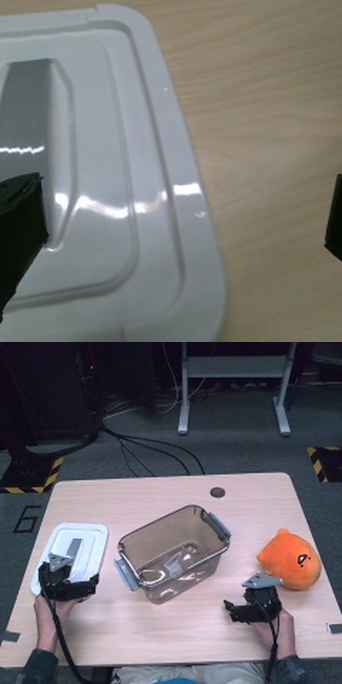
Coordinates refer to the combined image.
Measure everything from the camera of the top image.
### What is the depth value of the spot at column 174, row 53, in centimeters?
approximately 22.4 cm

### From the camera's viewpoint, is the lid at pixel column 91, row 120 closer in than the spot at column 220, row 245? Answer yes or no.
no

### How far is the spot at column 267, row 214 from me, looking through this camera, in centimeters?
approximately 16.2 cm

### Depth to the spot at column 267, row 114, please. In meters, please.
approximately 0.198 m

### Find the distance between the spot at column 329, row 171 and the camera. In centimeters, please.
approximately 17.8 cm

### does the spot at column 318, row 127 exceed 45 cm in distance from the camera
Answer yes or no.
no

